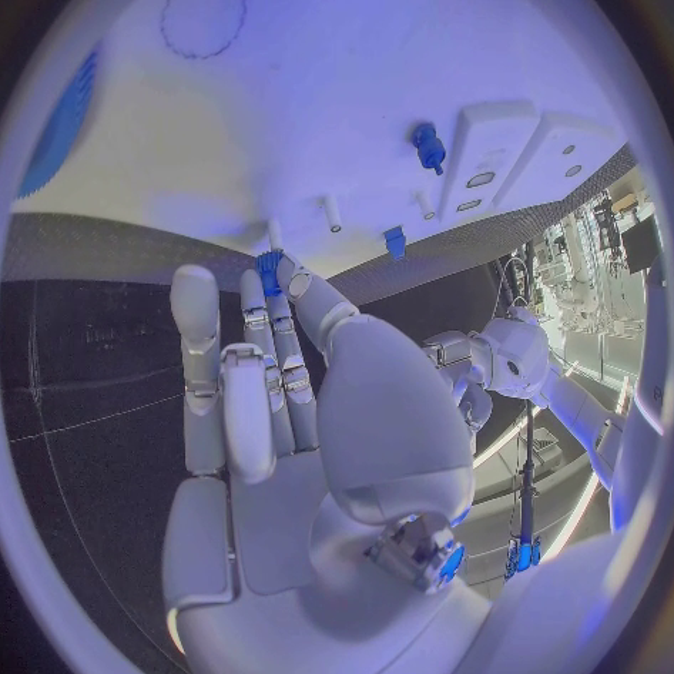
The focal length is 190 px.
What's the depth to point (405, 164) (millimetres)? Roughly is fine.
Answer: That's 95mm.
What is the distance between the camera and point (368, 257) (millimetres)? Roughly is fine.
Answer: It's roughly 241mm from the lens.
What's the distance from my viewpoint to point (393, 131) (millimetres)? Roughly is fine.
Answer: Somewhere near 72mm.
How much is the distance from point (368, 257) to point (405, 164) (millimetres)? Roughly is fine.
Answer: 145mm or so.
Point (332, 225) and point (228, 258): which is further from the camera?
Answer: The more distant is point (228, 258).
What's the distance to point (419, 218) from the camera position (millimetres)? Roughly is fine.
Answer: 167mm from the camera.
